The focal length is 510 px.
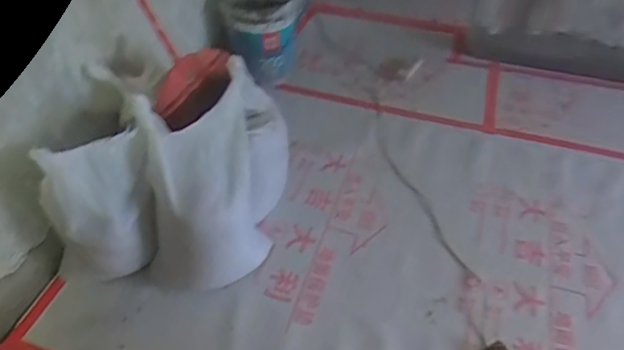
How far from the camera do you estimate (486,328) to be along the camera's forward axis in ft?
4.692

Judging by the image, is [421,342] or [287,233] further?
[287,233]

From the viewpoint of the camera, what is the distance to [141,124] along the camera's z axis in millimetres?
1231

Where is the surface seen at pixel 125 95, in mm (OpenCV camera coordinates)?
(-546, -232, 1484)

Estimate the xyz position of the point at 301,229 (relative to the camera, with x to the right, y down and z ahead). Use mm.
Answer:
(-33, 176, 1640)

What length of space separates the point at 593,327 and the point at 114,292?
4.524 ft

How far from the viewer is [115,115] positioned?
147.9cm

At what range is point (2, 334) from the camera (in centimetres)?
138.6

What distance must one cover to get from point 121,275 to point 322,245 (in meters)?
0.593

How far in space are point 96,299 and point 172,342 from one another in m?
0.249

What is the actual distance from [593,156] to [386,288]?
0.858 m

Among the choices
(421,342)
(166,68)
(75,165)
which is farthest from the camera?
(166,68)

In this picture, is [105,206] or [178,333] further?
[178,333]

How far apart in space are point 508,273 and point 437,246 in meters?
0.222

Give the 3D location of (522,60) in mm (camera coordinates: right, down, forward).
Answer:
(698, -380, 1681)

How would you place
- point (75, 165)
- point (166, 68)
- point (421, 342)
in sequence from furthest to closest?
point (166, 68), point (421, 342), point (75, 165)

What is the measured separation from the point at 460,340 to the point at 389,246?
337mm

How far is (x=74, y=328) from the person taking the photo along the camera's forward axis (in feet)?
4.685

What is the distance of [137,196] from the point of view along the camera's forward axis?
4.323 ft

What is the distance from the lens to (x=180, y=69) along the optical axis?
1460 mm

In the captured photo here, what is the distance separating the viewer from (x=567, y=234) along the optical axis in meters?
1.600

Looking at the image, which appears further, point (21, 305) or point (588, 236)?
point (588, 236)

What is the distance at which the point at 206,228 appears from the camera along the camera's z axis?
1.392 m
